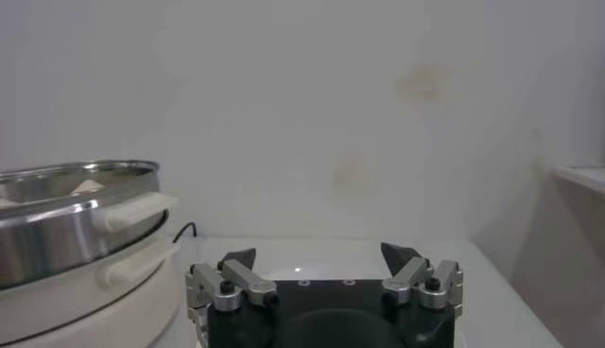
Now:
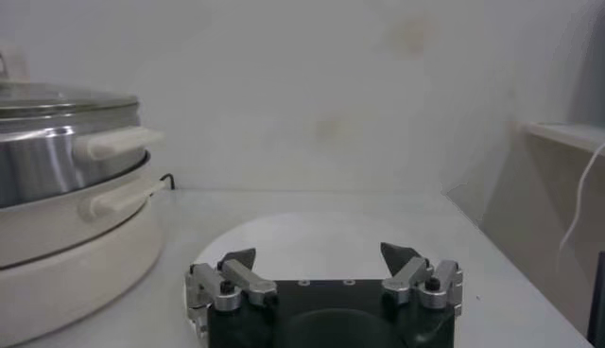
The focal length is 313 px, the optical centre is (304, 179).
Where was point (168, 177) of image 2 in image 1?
[190, 225]
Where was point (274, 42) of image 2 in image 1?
[290, 96]
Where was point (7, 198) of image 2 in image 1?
[34, 272]
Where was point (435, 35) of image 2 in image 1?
[449, 84]
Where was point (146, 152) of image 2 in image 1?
[164, 212]
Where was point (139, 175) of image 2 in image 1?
[157, 237]
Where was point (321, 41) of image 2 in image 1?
[336, 94]
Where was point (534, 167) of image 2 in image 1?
[568, 213]
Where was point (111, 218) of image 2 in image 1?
[125, 286]
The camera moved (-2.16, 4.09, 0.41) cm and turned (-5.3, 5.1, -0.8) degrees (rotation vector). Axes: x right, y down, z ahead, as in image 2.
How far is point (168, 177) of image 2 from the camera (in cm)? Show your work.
In image 1: (190, 225)
Lens distortion: small
Corrected for the turn = (190, 225) rotated by (5.3, -5.1, 0.8) degrees = (158, 195)
Disparity in y = 195 - 177 = 18 px
Pixels from centre = 195 - 179 = 16 px
Depth = (focal length × move down - pixels from centre × move ahead) / disparity = (313 × 4.09 - 16 × 0.41) / 18 = (1280.17 - 6.56) / 18 = 1273.61 / 18 = 70.8 cm
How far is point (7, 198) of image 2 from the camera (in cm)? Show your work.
In image 1: (34, 272)
Lens distortion: small
Corrected for the turn = (34, 272) rotated by (5.3, -5.1, 0.8) degrees = (-13, 244)
Disparity in y = 244 - 198 = 46 px
Pixels from centre = 244 - 179 = 65 px
Depth = (focal length × move down - pixels from centre × move ahead) / disparity = (313 × 4.09 - 65 × 0.41) / 46 = (1280.17 - 26.65) / 46 = 1253.52 / 46 = 27.3 cm
